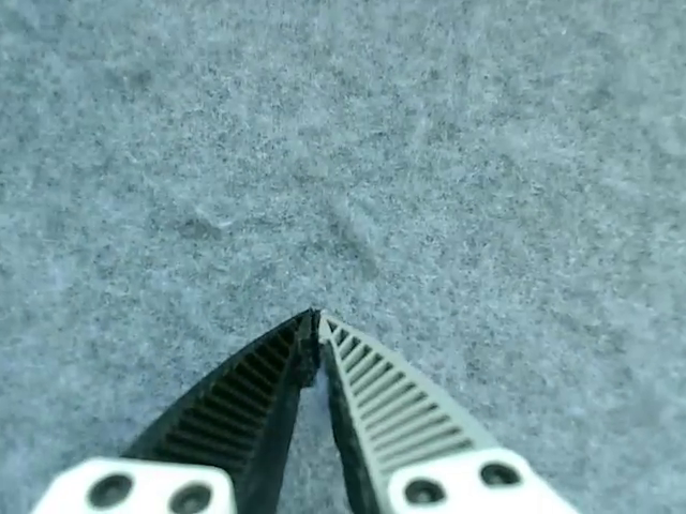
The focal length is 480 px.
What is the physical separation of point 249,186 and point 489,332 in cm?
7.8

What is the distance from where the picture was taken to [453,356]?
133 mm

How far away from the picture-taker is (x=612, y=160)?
0.138m

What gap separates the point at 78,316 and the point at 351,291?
0.075 m

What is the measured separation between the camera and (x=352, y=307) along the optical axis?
0.134 m

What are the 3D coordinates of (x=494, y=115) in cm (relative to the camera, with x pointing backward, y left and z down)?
(-13.9, -4.4, -4.1)

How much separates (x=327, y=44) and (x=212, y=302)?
3.18 inches

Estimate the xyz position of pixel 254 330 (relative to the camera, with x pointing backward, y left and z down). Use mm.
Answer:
(-133, 24, 20)

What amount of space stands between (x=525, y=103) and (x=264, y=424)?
4.41 inches

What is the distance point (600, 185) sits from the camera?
0.138 meters

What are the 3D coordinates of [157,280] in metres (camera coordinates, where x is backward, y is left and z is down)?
(-0.134, 0.051, 0.006)

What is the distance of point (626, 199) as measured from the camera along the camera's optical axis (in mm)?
137

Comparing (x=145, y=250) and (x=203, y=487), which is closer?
(x=203, y=487)

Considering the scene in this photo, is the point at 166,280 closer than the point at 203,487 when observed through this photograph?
No

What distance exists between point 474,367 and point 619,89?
3.54 inches

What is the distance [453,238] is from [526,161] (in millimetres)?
31

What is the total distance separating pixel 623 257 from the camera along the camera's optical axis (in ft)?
0.446

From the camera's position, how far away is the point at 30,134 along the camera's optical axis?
0.456ft

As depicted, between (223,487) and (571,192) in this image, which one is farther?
(571,192)

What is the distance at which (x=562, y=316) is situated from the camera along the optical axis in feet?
0.441

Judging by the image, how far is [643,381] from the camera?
0.133m
